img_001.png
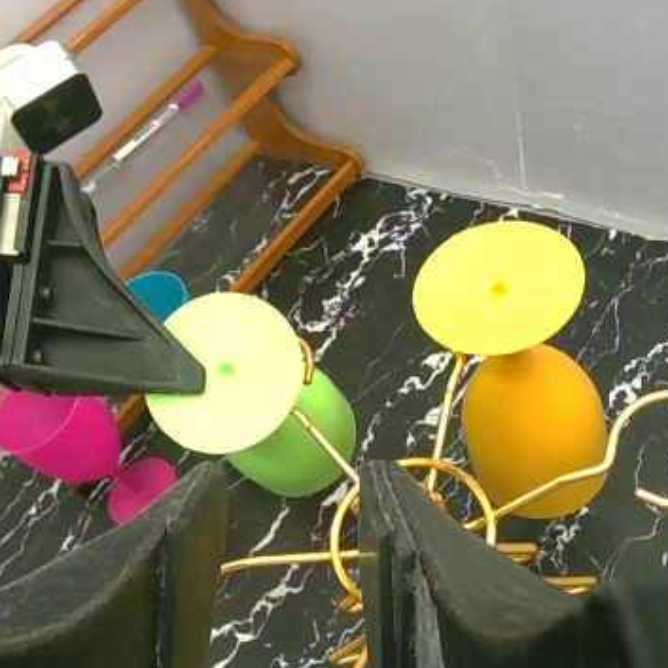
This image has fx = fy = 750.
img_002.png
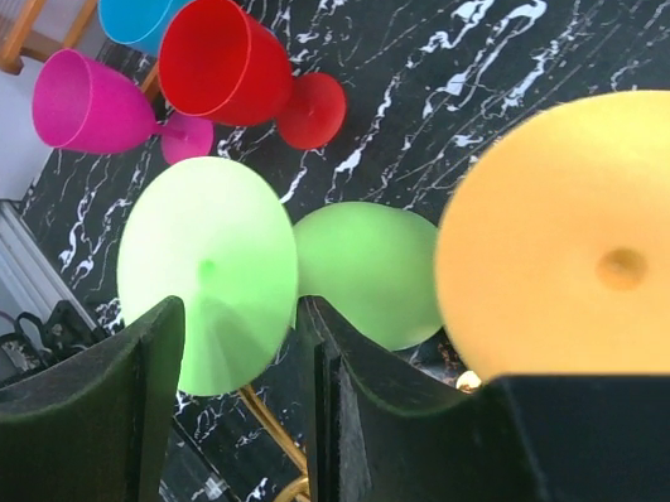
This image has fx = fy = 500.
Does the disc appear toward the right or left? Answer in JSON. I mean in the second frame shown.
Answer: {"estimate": "left"}
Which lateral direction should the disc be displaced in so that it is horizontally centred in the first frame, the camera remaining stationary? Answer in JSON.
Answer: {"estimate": "left"}
